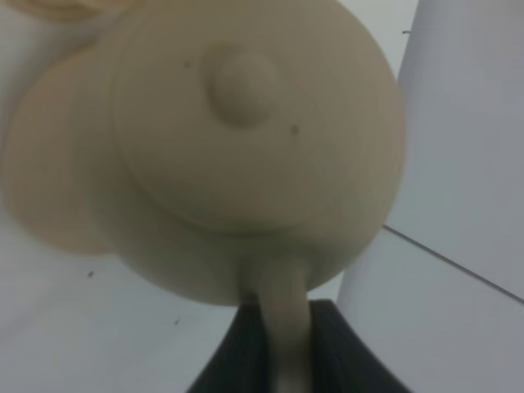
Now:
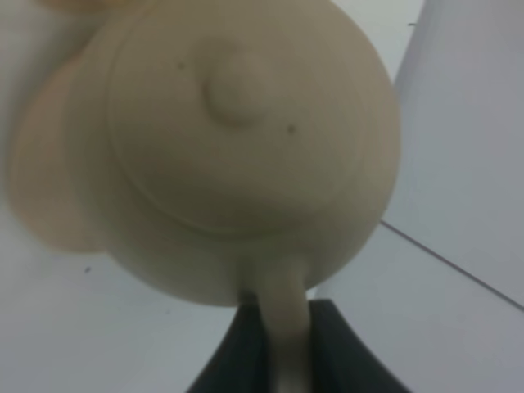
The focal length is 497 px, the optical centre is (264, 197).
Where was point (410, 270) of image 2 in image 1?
[427, 281]
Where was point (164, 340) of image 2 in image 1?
[174, 352]
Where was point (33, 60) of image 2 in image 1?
[25, 68]
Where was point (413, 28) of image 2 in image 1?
[408, 35]
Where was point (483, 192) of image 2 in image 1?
[494, 195]
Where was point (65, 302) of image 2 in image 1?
[68, 308]
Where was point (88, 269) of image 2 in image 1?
[89, 275]
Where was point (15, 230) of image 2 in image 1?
[16, 233]
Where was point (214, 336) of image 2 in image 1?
hidden
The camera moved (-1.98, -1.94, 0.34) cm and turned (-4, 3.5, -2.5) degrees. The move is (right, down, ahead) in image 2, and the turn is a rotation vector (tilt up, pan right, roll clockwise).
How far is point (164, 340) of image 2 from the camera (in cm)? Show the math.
In image 1: (174, 352)
Lens distortion: small
Corrected for the turn = (174, 352) rotated by (4, -3.5, 2.5) degrees = (138, 312)
Disparity in y = 312 - 340 = -28 px
Pixels from centre = 312 - 197 = 115 px
Depth = (focal length · move down - pixels from centre · move ahead) / disparity = (497 · (-1.94) - 115 · 0.34) / (-28) = (-964.18 - 39.1) / (-28) = -1003.28 / (-28) = 35.8 cm
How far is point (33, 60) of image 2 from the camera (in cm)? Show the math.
In image 1: (25, 68)
Lens distortion: small
Corrected for the turn = (25, 68) rotated by (4, -3.5, 2.5) degrees = (-12, 14)
Disparity in y = 14 - 60 = -46 px
Pixels from centre = 14 - 197 = -183 px
Depth = (focal length · move down - pixels from centre · move ahead) / disparity = (497 · (-1.94) - (-183) · 0.34) / (-46) = (-964.18 - (-62.22)) / (-46) = -901.96 / (-46) = 19.6 cm
